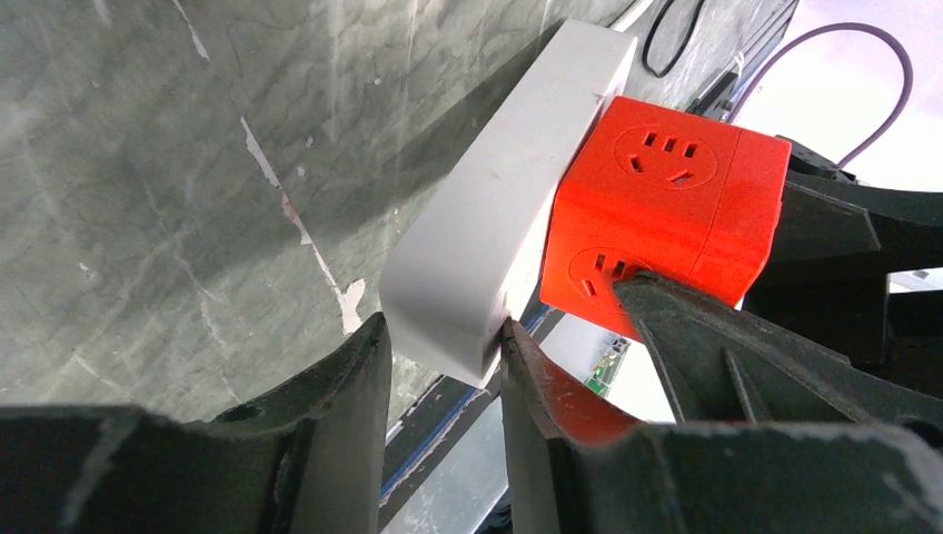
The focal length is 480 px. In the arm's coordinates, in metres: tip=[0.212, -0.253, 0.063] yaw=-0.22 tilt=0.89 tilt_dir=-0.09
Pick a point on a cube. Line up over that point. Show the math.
Cube: at (667, 200)
Going straight down, the gripper lands at: (338, 250)
Error right in the picture ≈ 0.052 m
Error up in the picture ≈ 0.036 m
Picture right, in the arm's axes = (cos(yaw), sin(yaw)) = (cos(-0.22), sin(-0.22)) = (0.976, -0.218)
Picture up, in the arm's axes = (-sin(yaw), cos(yaw)) = (0.218, 0.976)
Move = error right * picture right + error up * picture up = 0.052 * (0.976, -0.218) + 0.036 * (0.218, 0.976) = (0.059, 0.024) m
Goal = tip + move = (0.212, -0.253) + (0.059, 0.024) = (0.271, -0.229) m
Distance to move = sqrt(0.059^2 + 0.024^2) = 0.064 m
Lined up before the move (within 0.02 m)? 0.064 >= 0.02, so no
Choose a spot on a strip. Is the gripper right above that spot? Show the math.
Strip: at (500, 223)
Going straight down, the gripper lands at: (338, 250)
Error right in the picture ≈ 0.016 m
Error up in the picture ≈ 0.033 m
Picture right, in the arm's axes = (cos(yaw), sin(yaw)) = (cos(-0.22), sin(-0.22)) = (0.976, -0.218)
Picture up, in the arm's axes = (-sin(yaw), cos(yaw)) = (0.218, 0.976)
Move = error right * picture right + error up * picture up = 0.016 * (0.976, -0.218) + 0.033 * (0.218, 0.976) = (0.023, 0.029) m
Goal = tip + move = (0.212, -0.253) + (0.023, 0.029) = (0.235, -0.224) m
Distance to move = sqrt(0.023^2 + 0.029^2) = 0.037 m
Lined up (within 0.02 m)? 0.037 >= 0.02, so no
